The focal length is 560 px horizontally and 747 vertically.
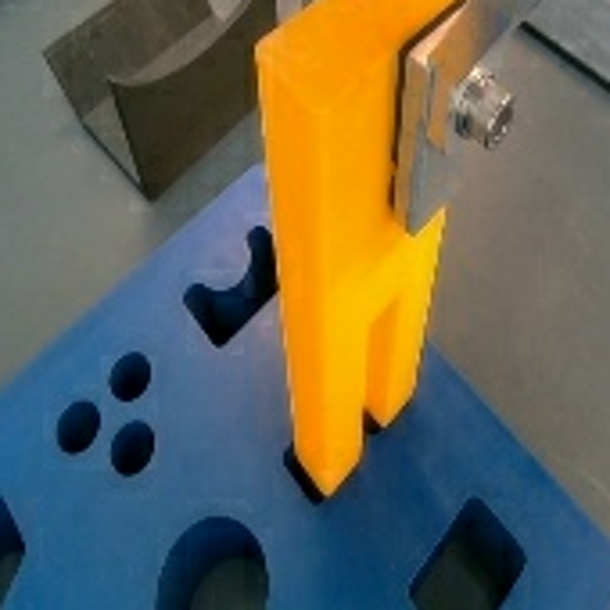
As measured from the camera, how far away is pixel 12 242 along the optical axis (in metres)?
0.361

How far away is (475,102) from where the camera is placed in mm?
110

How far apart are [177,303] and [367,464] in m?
0.108

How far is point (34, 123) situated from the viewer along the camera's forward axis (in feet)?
1.325

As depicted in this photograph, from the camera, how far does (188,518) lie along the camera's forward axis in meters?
0.233

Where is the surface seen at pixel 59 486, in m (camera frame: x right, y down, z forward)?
(-0.101, 0.056, 0.242)

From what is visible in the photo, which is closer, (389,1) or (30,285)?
(389,1)

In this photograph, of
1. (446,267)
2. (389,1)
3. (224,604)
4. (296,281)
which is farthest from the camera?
(446,267)

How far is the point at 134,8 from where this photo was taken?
0.405m

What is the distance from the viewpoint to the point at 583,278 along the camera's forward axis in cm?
32.6

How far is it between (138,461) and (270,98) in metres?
0.180

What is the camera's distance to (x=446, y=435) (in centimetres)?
24.0

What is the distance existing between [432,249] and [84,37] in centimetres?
31.5

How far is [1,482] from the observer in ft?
0.801

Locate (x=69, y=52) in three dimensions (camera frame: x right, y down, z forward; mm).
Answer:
(-159, -129, 387)

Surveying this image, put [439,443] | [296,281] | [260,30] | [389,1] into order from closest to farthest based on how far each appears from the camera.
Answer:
[389,1], [296,281], [439,443], [260,30]

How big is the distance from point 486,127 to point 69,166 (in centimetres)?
34.0

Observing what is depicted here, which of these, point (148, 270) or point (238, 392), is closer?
point (238, 392)

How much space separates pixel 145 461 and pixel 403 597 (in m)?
0.125

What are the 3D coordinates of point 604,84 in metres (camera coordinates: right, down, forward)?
(0.219, -0.121, 0.389)

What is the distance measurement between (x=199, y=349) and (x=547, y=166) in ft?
0.812

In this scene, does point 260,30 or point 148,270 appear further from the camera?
point 260,30

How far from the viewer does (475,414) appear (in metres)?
0.244
